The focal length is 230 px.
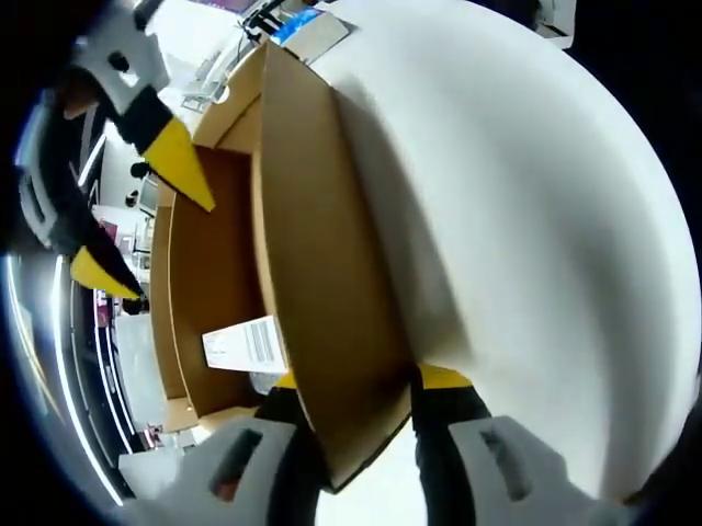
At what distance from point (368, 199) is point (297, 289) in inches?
3.93

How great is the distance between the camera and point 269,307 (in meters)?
0.201

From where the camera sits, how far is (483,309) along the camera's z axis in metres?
0.114

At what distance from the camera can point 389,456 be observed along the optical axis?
0.131 metres

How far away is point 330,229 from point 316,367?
0.199 ft

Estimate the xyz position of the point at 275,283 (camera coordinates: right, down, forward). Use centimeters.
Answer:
(-2.8, 0.6, 6.8)

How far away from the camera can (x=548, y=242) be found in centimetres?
9.6

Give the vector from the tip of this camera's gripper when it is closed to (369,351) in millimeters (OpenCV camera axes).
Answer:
(4, -12, -25)

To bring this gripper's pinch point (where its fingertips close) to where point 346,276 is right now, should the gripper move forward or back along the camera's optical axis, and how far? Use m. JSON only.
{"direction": "back", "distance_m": 0.021}

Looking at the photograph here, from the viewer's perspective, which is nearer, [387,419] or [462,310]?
[387,419]

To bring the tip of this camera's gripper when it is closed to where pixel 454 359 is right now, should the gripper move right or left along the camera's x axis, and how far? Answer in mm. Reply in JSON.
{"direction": "right", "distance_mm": 54}

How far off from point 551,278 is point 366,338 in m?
0.102

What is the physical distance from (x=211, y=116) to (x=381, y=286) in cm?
24.6

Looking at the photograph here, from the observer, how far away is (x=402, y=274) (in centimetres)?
14.0

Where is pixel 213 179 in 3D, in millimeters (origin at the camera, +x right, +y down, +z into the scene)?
(-172, -97, 206)

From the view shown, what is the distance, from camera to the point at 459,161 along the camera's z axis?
12.5 centimetres

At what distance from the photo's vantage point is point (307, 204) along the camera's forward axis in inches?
3.75

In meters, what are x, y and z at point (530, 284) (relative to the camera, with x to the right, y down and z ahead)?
(0.088, 0.010, 0.100)

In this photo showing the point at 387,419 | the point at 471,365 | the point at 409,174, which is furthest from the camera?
the point at 409,174

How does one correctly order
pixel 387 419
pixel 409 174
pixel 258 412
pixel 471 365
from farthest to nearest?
1. pixel 409 174
2. pixel 471 365
3. pixel 387 419
4. pixel 258 412

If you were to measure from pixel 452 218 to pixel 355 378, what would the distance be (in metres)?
0.100

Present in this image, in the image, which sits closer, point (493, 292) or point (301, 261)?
point (301, 261)

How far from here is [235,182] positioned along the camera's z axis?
0.756ft

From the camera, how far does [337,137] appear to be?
155 mm

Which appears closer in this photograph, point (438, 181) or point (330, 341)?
point (330, 341)

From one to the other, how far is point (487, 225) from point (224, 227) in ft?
0.770

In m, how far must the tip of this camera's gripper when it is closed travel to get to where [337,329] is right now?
0.046
